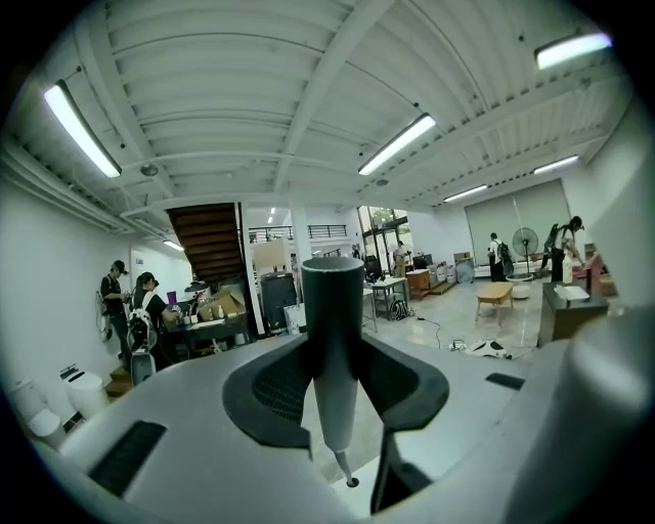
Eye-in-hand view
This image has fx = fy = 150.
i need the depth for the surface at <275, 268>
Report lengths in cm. ~373.8 centimeters
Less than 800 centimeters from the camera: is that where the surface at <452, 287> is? yes
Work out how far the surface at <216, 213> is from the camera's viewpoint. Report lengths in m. ~2.456 meters
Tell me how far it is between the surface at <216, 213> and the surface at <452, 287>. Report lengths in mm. ~6589 millimeters
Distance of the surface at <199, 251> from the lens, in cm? ~274.0 centimeters
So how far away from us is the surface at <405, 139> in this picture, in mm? ~1338 millimeters
